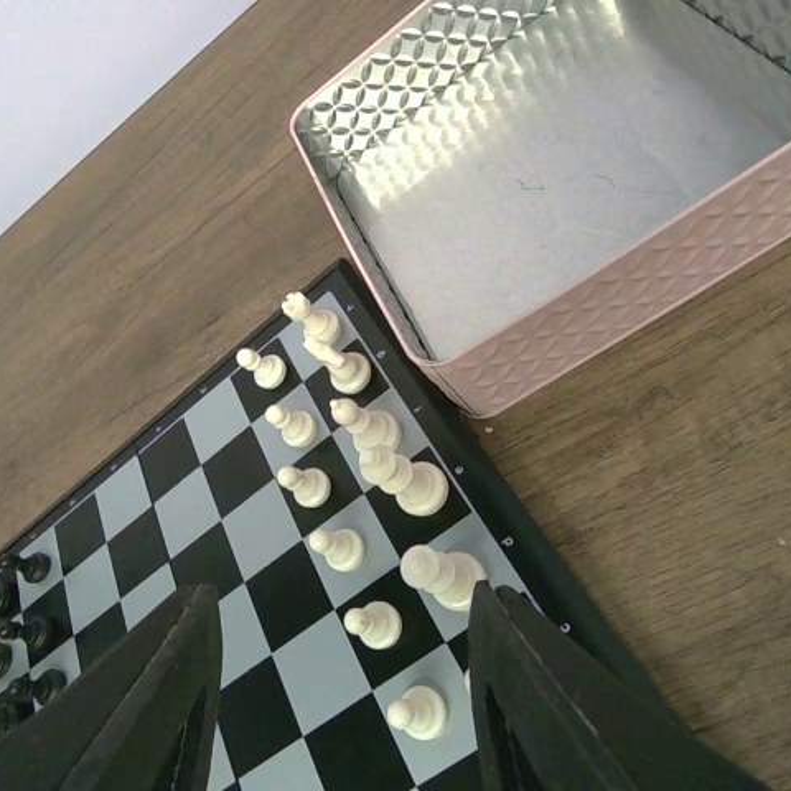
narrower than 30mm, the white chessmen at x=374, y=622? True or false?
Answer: true
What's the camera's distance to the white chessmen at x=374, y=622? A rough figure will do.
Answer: I'd estimate 218mm.
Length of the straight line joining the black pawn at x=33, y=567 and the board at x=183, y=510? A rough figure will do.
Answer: It's about 93mm.
